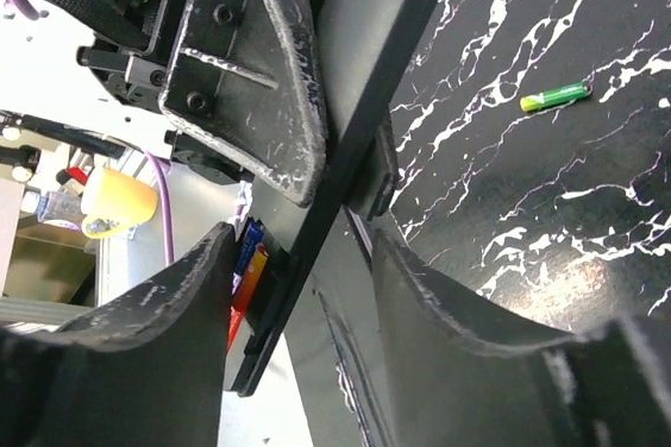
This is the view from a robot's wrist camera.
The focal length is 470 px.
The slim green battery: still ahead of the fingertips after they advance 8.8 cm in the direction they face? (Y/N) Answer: Y
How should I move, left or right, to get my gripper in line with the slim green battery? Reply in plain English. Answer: With respect to the fingers, the slim green battery is located on the right.
